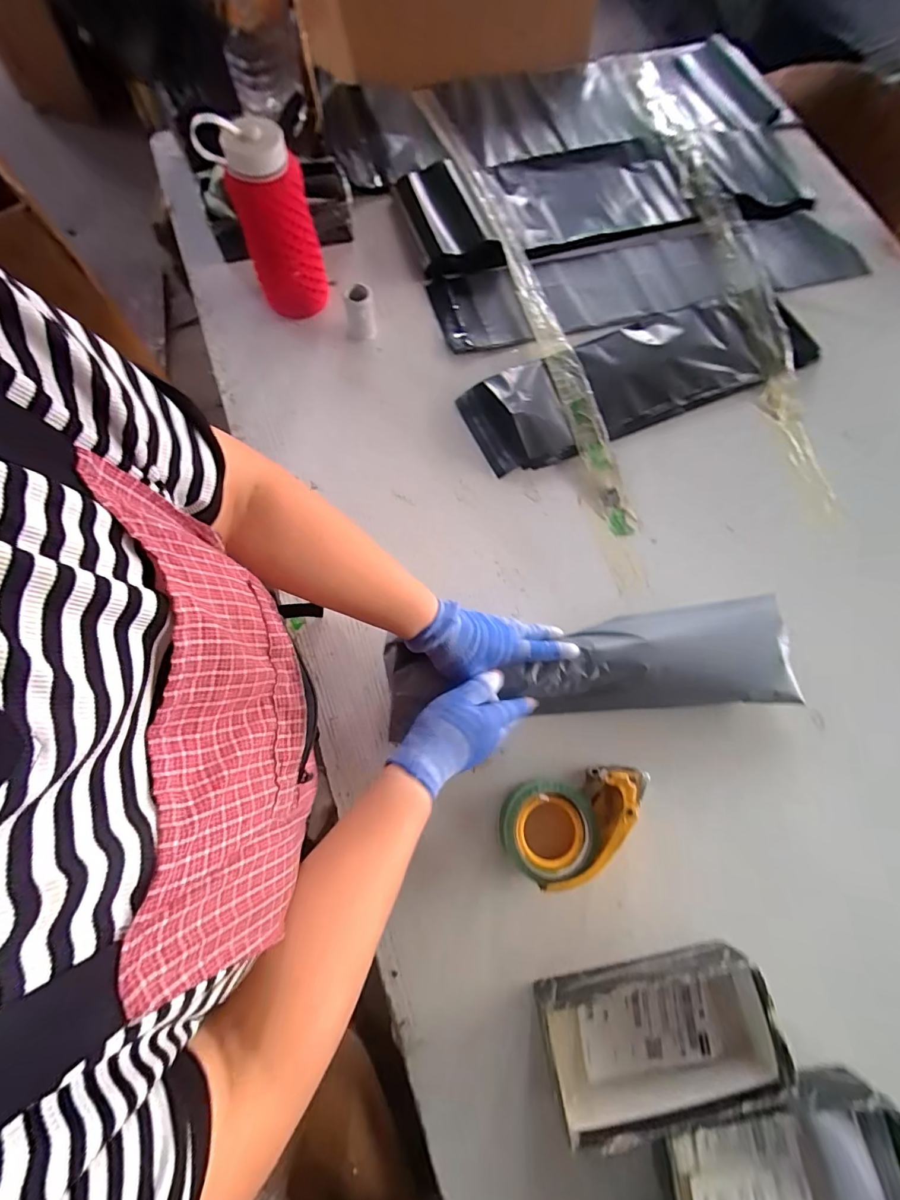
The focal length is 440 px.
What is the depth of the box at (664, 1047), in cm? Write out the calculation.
Opposite edges: (553, 1073), (775, 1020)
Actual size: about 22.2 cm
Apparent size = sqrt((775 - 553)^2 + (1073 - 1020)^2) = 228 px
Distance from the camera = focal length * actual size / apparent size = 440 * 22.2 / 228 = 42.8 cm
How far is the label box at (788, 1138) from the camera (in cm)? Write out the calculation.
Opposite edges: (664, 1141), (899, 1141)
Actual size: about 21.6 cm
Apparent size = 899 - 664 = 235 px
Distance from the camera = focal length * actual size / apparent size = 440 * 21.6 / 235 = 40.4 cm
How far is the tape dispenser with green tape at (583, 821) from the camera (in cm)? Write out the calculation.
Opposite edges: (500, 817), (638, 817)
Actual size: about 14.9 cm
Apparent size = 638 - 500 = 138 px
Distance from the camera = focal length * actual size / apparent size = 440 * 14.9 / 138 = 47.5 cm
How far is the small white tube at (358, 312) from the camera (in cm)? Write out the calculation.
Opposite edges: (355, 283), (364, 341)
Actual size: about 8.7 cm
Apparent size = sqrt((364 - 355)^2 + (341 - 283)^2) = 59 px
Distance from the camera = focal length * actual size / apparent size = 440 * 8.7 / 59 = 64.9 cm
